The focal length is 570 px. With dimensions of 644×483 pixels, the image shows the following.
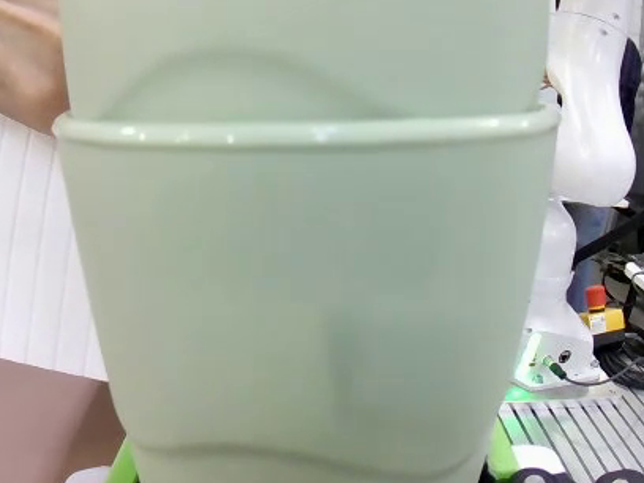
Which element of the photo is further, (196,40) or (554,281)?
(554,281)

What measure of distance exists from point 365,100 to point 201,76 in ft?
0.059

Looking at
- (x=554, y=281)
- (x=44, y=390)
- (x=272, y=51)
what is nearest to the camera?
(x=272, y=51)

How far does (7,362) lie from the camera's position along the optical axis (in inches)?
20.05

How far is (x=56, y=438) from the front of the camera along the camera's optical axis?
0.422 meters

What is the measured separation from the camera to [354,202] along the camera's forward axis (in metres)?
0.062

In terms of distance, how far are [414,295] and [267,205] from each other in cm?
2.1

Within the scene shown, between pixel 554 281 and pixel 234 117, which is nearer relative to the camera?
pixel 234 117

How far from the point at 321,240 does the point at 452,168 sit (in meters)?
0.017

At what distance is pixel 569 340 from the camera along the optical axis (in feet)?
2.722

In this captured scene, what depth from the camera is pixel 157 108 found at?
0.062 meters

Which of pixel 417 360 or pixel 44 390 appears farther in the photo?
pixel 44 390

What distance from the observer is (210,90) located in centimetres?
6.0

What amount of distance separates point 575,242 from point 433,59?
2.709 feet

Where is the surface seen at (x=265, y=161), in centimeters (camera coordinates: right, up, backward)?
(-0.6, 0.8, -6.0)

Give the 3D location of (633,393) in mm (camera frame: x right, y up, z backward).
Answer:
(518, -246, -824)

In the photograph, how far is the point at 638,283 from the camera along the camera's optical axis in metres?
1.054

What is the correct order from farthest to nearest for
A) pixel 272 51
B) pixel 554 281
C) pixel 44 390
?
pixel 554 281 → pixel 44 390 → pixel 272 51

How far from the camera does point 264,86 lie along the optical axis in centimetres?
6.0

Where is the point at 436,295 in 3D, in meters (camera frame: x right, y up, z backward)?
(0.014, -0.007, -0.070)

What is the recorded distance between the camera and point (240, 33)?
0.190 ft

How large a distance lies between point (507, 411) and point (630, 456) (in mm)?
196

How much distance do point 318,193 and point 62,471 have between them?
425 millimetres
